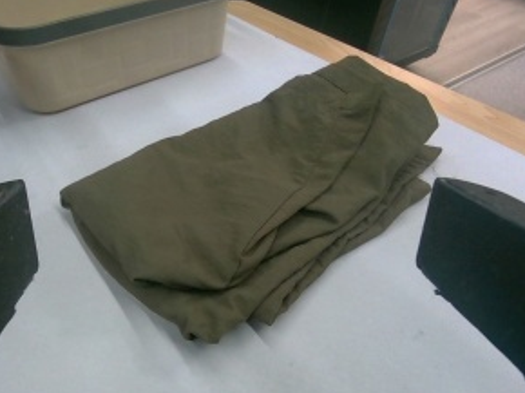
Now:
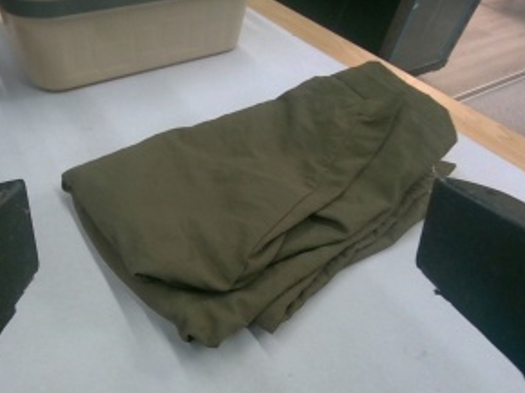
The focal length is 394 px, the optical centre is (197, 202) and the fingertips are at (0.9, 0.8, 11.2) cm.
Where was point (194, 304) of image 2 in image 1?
[193, 303]
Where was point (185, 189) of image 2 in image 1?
[178, 195]
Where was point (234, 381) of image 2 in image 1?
[237, 374]
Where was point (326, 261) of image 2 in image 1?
[319, 252]
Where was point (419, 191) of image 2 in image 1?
[406, 177]
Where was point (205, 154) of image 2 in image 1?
[196, 160]
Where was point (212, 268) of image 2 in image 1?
[208, 268]
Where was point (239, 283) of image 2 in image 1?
[235, 280]
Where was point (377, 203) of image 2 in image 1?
[365, 192]
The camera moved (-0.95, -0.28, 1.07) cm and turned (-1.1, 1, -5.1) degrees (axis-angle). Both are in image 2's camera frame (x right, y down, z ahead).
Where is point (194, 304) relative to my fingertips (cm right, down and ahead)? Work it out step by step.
Match in image 1: (193, 303)
Lens distortion: small
Without the rotation = (193, 303) rotated by (1.1, -1, 5.1) degrees = (178, 294)
Shift in x = 178 - 194 = -16 px
Pixels from centre = 178 - 197 = -19 px
Depth = (focal length * move right - pixels from centre * move ahead) / shift = (394 * (-0.95) - (-19) * 1.07) / (-16) = (-374.3 - (-20.33)) / (-16) = -353.97 / (-16) = 22.1 cm
Right of the camera = (x - centre x) * depth / focal length = (194 - 197) * 22.1 / 394 = -0.2 cm
Down from the camera = (y - centre y) * depth / focal length = (304 - 202) * 22.1 / 394 = 5.7 cm
From the fingertips = (right, down, depth) - fingertips = (-0.2, 5.7, 22.1) - (0.9, 0.8, 11.2) = (-1.1, 4.9, 10.9) cm
Between the fingers? no
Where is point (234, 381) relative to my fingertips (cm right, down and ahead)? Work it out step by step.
Match in image 1: (237, 374)
Lens distortion: small
Without the rotation = (237, 374) rotated by (1.1, -1, 5.1) degrees = (215, 367)
Shift in x = 215 - 234 = -19 px
Pixels from centre = 215 - 197 = 18 px
Depth = (focal length * move right - pixels from centre * move ahead) / shift = (394 * (-0.95) - 18 * 1.07) / (-19) = (-374.3 - 19.26) / (-19) = -393.56 / (-19) = 20.7 cm
Right of the camera = (x - centre x) * depth / focal length = (234 - 197) * 20.7 / 394 = 1.9 cm
Down from the camera = (y - centre y) * depth / focal length = (381 - 202) * 20.7 / 394 = 9.4 cm
From the fingertips = (right, down, depth) - fingertips = (1.9, 9.4, 20.7) - (0.9, 0.8, 11.2) = (1.0, 8.6, 9.5) cm
Between the fingers? no
